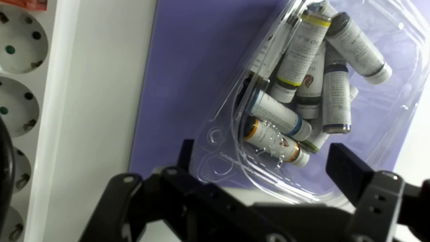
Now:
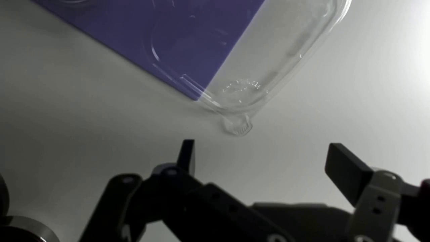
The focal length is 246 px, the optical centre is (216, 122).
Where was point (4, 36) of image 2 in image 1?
hidden
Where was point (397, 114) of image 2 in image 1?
out of view
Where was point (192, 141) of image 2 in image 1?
on the gripper
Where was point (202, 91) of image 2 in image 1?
hidden
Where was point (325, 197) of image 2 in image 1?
out of view
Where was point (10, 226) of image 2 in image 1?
out of view
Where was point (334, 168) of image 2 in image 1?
on the gripper
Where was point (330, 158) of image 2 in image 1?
on the gripper
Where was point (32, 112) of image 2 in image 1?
out of view
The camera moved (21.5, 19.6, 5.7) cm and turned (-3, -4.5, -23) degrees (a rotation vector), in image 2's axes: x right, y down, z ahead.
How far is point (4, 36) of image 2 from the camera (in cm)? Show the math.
In image 1: hidden, so can't triangulate
Depth by eye ≈ 23.3 cm
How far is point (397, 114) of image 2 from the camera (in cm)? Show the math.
In image 1: out of view, so can't triangulate
Depth by eye ≈ 29.8 cm
